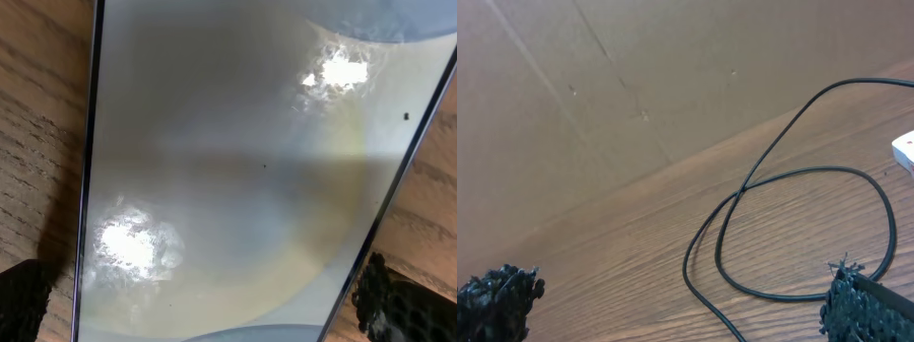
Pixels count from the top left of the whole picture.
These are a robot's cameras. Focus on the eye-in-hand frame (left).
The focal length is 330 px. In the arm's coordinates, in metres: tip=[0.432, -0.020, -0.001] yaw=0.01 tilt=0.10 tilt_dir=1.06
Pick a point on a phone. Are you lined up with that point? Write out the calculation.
Phone: pixel (258, 132)
Going straight down, the gripper lands at: (204, 272)
Offset right in the picture ~ 0.013 m
Offset up in the picture ~ 0.043 m
Picture right, in the arm's axes = (cos(yaw), sin(yaw)) = (cos(0.01), sin(0.01)) = (1.000, 0.010)
Picture up, in the arm's axes = (-sin(yaw), cos(yaw)) = (-0.010, 1.000)
Move = offset right * picture right + offset up * picture up = 0.013 * (1.000, 0.010) + 0.043 * (-0.010, 1.000) = (0.013, 0.043) m
New position = tip + move = (0.432, -0.020) + (0.013, 0.043) = (0.445, 0.023) m
Length of the move = sqrt(0.013**2 + 0.043**2) = 0.045 m
Lined up (within 0.02 m)? 0.045 >= 0.02, so no
